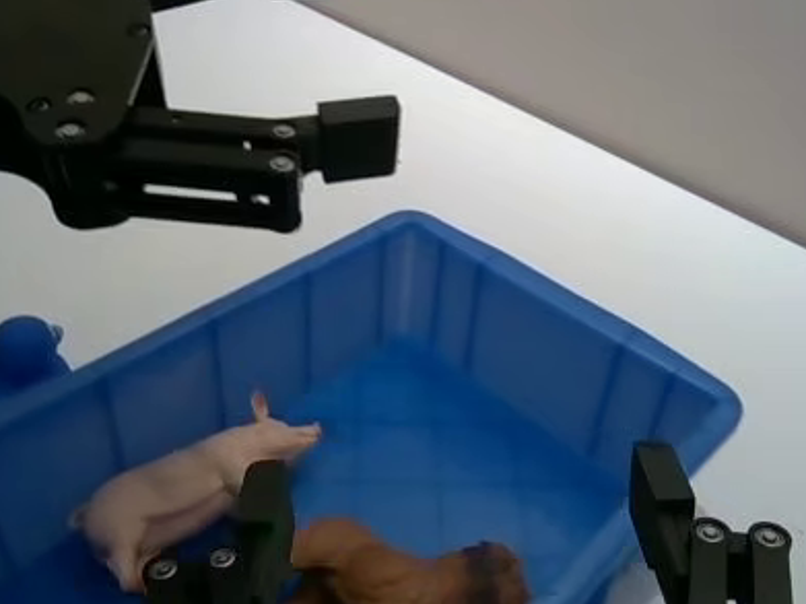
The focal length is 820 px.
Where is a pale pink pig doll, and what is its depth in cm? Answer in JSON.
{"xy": [163, 501], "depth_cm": 29.1}
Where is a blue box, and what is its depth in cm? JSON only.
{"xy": [479, 398], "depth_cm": 38.4}
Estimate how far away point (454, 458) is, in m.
0.355
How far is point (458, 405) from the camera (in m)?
0.381
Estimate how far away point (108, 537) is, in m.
0.278
